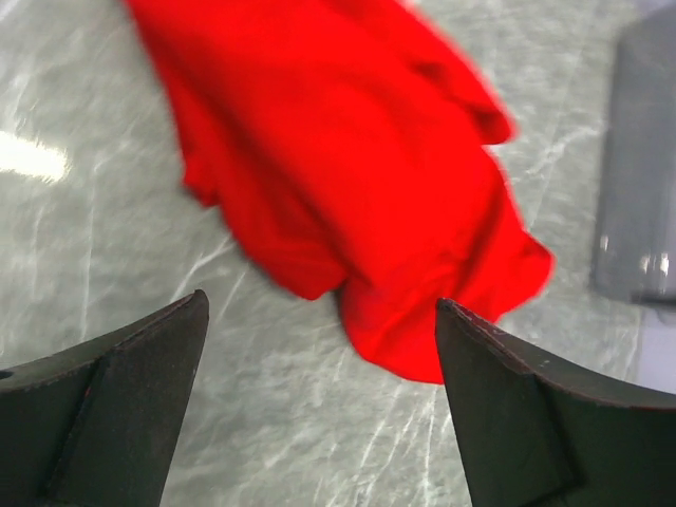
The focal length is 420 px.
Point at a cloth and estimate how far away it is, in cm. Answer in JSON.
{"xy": [334, 124], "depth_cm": 21.6}
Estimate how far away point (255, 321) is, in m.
0.270
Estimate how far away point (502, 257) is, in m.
0.326
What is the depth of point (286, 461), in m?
0.291
